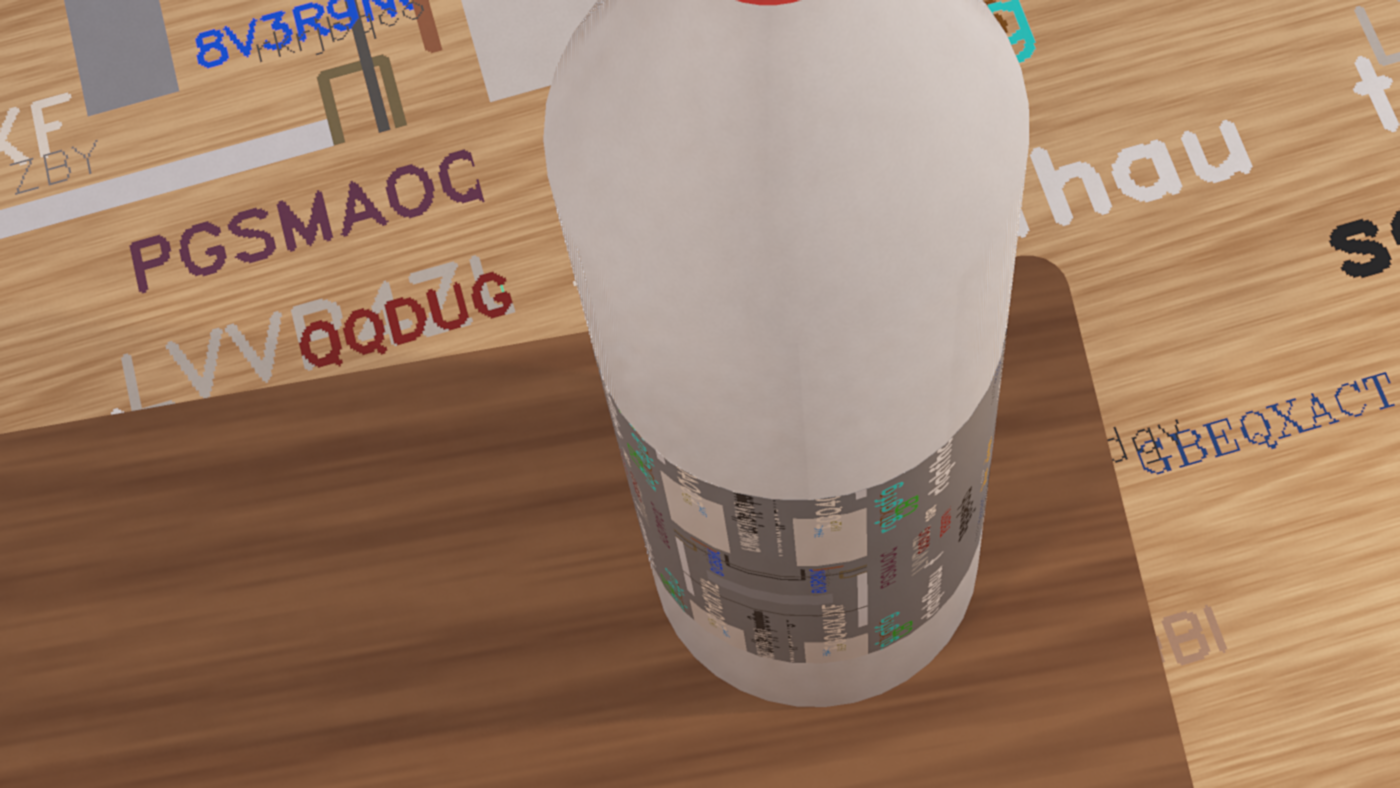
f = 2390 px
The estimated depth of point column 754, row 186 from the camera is 39.5 cm.
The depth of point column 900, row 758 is 62.2 cm.
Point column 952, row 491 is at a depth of 52.2 cm.
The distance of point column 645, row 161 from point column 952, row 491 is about 14.8 cm.
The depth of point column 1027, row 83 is 69.8 cm.
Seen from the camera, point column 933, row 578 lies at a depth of 56.6 cm.
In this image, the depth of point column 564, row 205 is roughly 42.6 cm.
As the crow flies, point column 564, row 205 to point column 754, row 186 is 4.6 cm.
